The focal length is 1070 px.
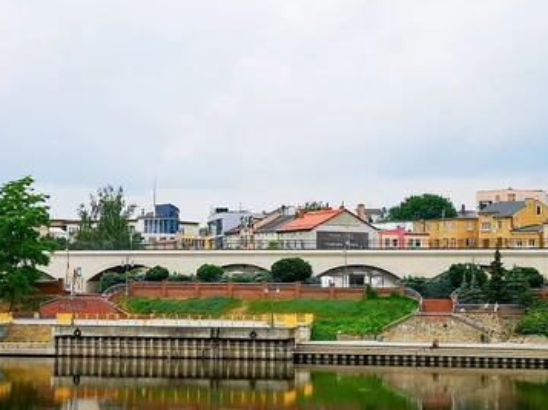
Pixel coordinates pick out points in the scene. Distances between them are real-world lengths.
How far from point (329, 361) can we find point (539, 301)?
55.0 ft

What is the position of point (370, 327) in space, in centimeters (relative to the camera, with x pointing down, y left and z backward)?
(896, -706, -7767)

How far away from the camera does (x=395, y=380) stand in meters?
65.3

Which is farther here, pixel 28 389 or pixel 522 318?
pixel 522 318

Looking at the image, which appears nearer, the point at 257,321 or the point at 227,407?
the point at 227,407

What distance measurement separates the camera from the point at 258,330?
74.3 metres

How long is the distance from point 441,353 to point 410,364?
2.17 metres

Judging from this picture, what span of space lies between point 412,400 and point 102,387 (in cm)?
1932

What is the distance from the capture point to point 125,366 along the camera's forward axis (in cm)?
7414

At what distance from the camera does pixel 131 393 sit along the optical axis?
62.2 meters

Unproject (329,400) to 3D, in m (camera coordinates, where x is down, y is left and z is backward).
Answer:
(10.67, -3.02, -58.22)

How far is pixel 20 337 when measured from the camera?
79.6 metres

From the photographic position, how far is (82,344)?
76711 mm

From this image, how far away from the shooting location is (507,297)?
256 ft

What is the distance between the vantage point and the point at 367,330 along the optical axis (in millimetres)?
77360

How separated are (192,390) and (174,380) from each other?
543 centimetres

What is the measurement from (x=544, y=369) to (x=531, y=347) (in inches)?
88.0

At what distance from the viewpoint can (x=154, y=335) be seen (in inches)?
2991

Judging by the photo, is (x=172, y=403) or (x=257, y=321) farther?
(x=257, y=321)

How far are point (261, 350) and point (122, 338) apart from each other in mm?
10446

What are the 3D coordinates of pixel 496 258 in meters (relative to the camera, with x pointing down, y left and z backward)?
(3.95, -16.34, -78.23)
